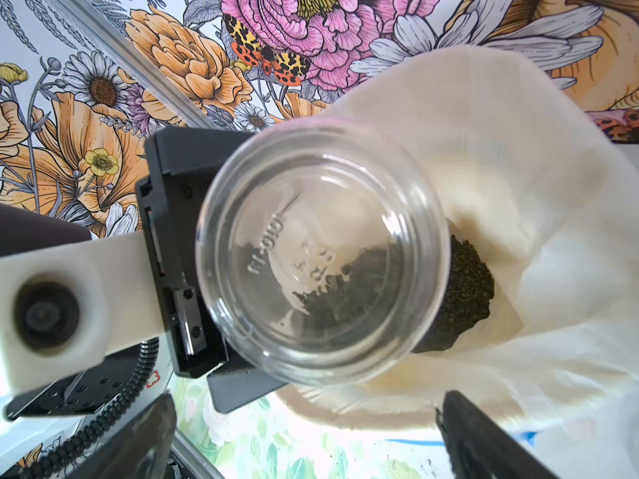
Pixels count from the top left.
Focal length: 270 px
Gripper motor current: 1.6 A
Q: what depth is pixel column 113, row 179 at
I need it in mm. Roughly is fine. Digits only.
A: 607
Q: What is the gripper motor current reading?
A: The gripper motor current is 1.6 A.
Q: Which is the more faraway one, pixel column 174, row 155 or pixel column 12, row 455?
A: pixel column 12, row 455
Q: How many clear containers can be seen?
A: Just one.
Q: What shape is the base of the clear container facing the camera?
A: Round, like a circle.
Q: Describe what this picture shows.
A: A clear container is held by a black and white gripper over an open whitish bag with dark green material in it, with colourful floral patterns in the background.
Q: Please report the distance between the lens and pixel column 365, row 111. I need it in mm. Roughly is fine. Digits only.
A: 254
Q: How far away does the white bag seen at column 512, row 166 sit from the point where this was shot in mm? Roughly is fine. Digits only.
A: 235
